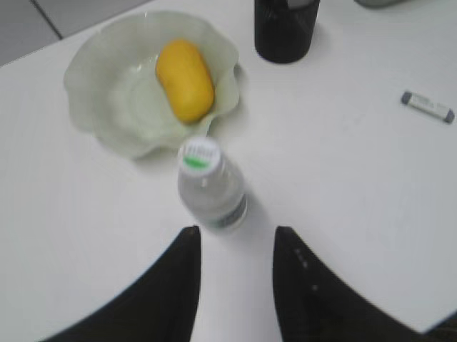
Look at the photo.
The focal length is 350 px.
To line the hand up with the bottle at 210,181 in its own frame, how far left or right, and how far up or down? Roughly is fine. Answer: In the gripper frame, pointing the fingers straight at the bottle at 210,181 calls for a shift of 0.02 meters left and 0.03 meters down.
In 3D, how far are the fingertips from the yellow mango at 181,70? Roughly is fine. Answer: It measures 0.33 meters.
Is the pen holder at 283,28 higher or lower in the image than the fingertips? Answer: The pen holder at 283,28 is higher in the image.
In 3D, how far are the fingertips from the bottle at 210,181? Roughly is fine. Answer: It measures 0.14 meters.
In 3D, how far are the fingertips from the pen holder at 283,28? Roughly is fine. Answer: It measures 0.36 meters.
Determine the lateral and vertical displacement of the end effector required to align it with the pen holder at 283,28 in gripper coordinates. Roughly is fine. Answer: Move the gripper 0.06 meters right and 0.07 meters up.
